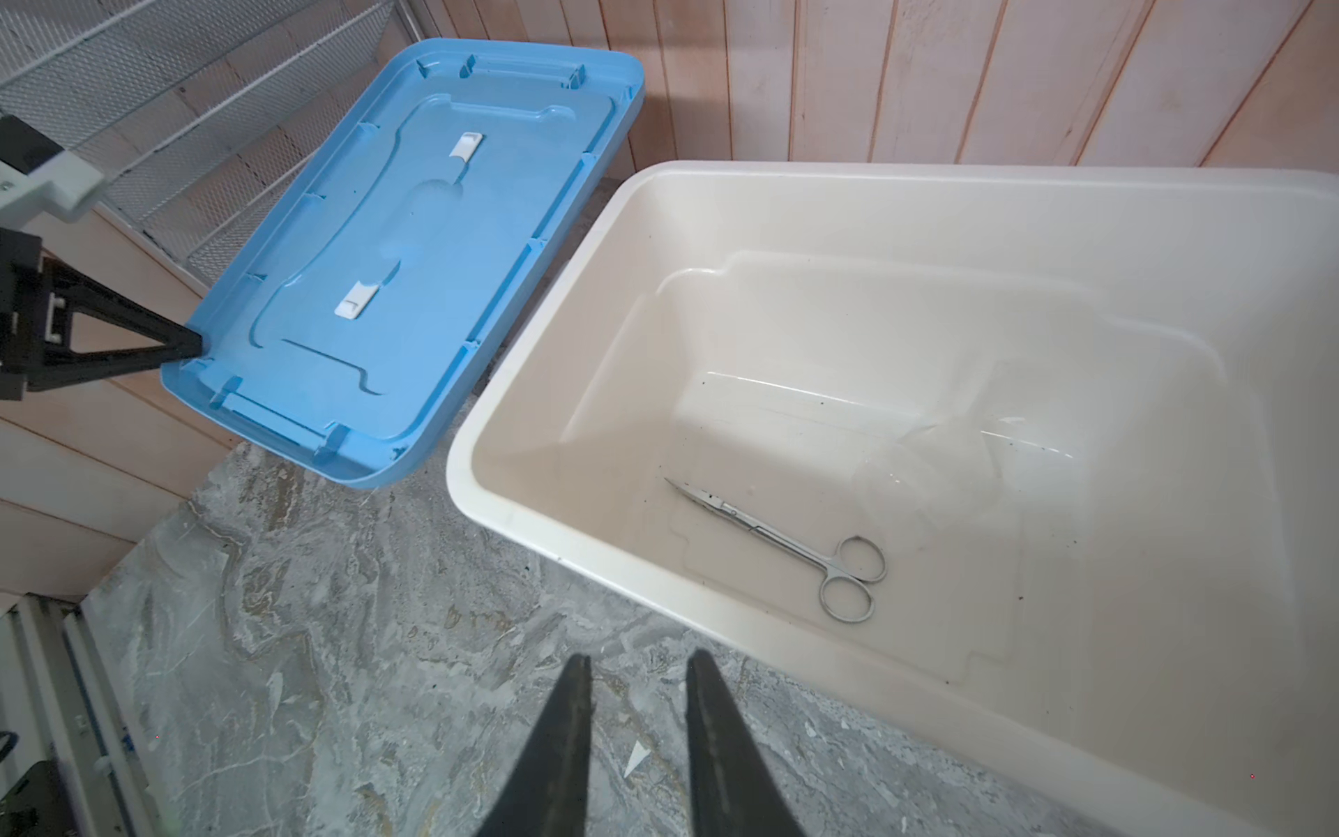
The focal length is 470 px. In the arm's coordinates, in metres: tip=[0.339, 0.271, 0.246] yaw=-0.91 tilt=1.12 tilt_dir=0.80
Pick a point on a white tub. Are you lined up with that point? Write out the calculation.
White tub: at (506, 464)
Where the gripper would land if it went straight down: (735, 743)
Error right in the picture: about -0.086 m
Error up in the picture: about 0.103 m
Picture right, in the arm's axes = (cos(yaw), sin(yaw)) = (cos(-0.91), sin(-0.91)) = (0.614, -0.790)
Picture up, in the arm's axes = (-sin(yaw), cos(yaw)) = (0.790, 0.614)
Move = error right * picture right + error up * picture up = -0.086 * (0.614, -0.790) + 0.103 * (0.790, 0.614) = (0.029, 0.131) m
Target = tip + move = (0.339, 0.271) + (0.029, 0.131) = (0.368, 0.402) m
Length of the move = sqrt(0.029^2 + 0.131^2) = 0.134 m
Lined up (within 0.02 m)? 0.134 >= 0.02, so no
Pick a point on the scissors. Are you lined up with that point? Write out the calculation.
Scissors: at (798, 552)
Where the gripper would land if it went straight down: (735, 743)
Error right in the picture: about 0.055 m
Error up in the picture: about 0.100 m
Picture right, in the arm's axes = (cos(yaw), sin(yaw)) = (cos(-0.91), sin(-0.91)) = (0.614, -0.790)
Picture up, in the arm's axes = (-sin(yaw), cos(yaw)) = (0.790, 0.614)
Move = error right * picture right + error up * picture up = 0.055 * (0.614, -0.790) + 0.100 * (0.790, 0.614) = (0.113, 0.018) m
Target = tip + move = (0.339, 0.271) + (0.113, 0.018) = (0.452, 0.289) m
Length of the move = sqrt(0.113^2 + 0.018^2) = 0.114 m
Lined up (within 0.02 m)? 0.114 >= 0.02, so no
